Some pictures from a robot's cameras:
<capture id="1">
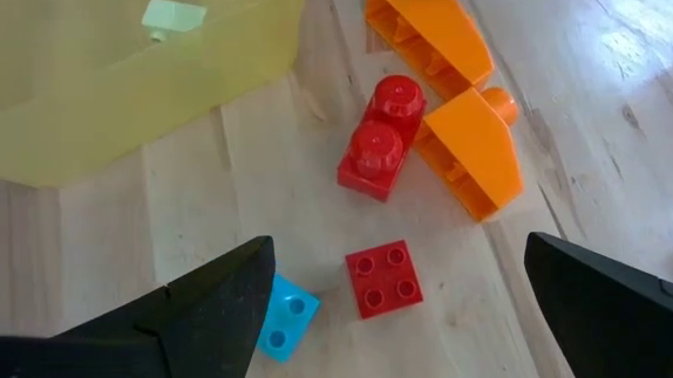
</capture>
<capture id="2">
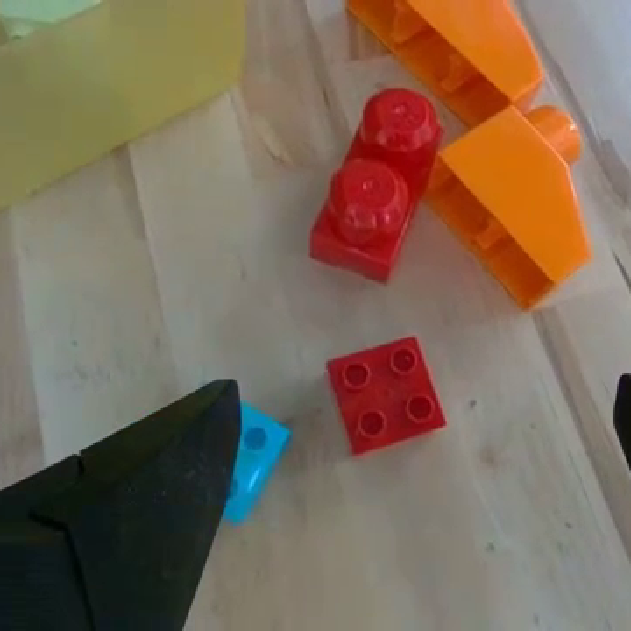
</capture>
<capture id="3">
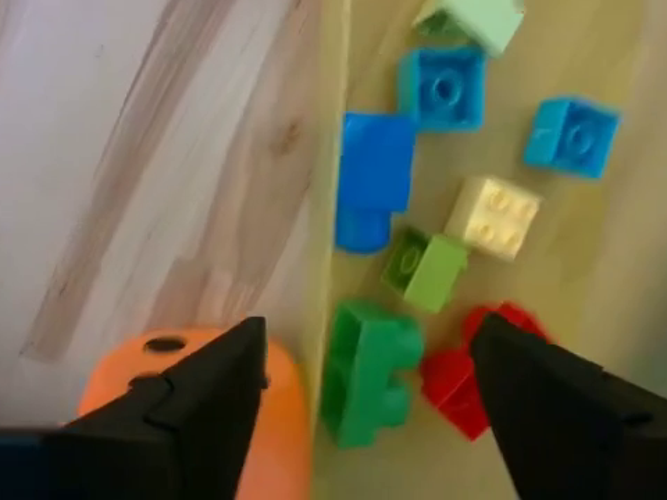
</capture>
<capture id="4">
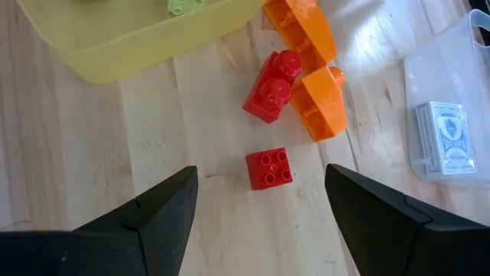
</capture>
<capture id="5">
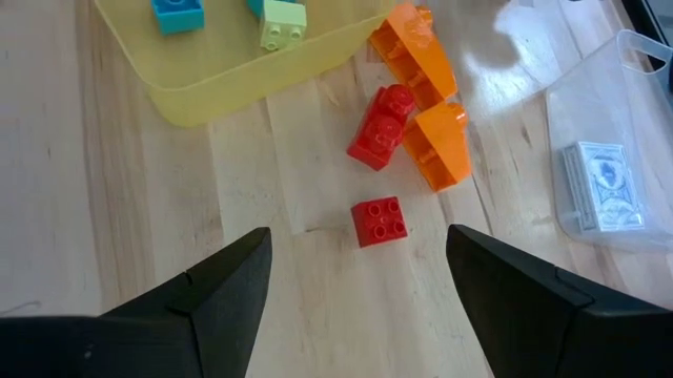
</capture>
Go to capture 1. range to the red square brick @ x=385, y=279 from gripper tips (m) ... 0.08
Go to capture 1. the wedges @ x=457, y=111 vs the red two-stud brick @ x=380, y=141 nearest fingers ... red two-stud brick
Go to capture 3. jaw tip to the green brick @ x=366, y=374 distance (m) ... 0.10
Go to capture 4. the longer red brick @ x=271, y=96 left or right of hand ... right
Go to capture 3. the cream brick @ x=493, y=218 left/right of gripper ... right
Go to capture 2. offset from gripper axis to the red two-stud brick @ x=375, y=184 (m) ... left: 0.01 / up: 0.03
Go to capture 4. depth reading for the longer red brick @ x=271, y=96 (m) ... 0.21
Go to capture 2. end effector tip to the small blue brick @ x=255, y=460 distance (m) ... 0.09
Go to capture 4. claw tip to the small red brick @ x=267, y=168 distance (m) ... 0.10
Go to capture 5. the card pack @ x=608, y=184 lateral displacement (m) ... right: 0.26
